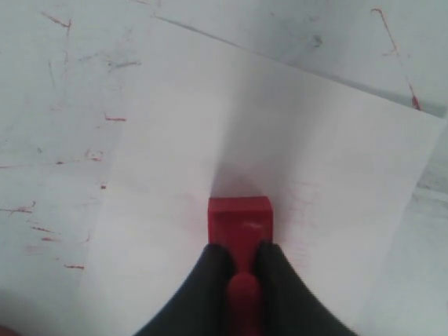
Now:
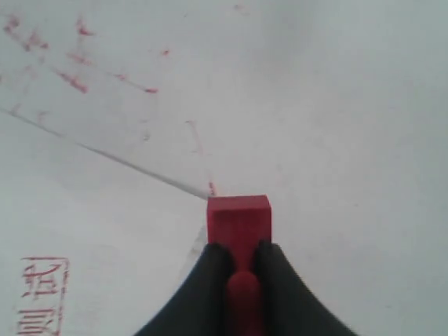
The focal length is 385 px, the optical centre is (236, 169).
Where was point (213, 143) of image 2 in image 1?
[417, 36]
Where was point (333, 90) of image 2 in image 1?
out of view
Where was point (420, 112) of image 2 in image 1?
out of view
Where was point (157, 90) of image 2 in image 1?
out of view
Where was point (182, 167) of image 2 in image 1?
[371, 80]
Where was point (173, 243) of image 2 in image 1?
[362, 186]
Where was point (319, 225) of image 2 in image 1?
out of view
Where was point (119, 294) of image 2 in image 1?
[300, 249]
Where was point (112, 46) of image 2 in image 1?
out of view
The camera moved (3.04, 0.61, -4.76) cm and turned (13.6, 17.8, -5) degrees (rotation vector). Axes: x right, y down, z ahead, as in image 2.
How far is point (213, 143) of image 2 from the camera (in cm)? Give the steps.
Match in image 1: (417, 36)
Lens distortion: small
With the camera's turn undone = (417, 36) rotated by (-13.6, -17.8, 5) degrees = (286, 149)
Parallax in x = 286 - 213 = 73 px
Pixels from centre = 286 - 236 = 50 px
Depth = (focal length × move right - pixels from centre × move ahead) / parallax = (385 × 3.04 - 50 × (-4.76)) / 73 = (1170.4 - (-238)) / 73 = 1408.4 / 73 = 19.3 cm
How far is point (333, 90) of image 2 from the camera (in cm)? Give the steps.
Match in image 1: out of view, so can't triangulate
Depth ≈ 22.0 cm
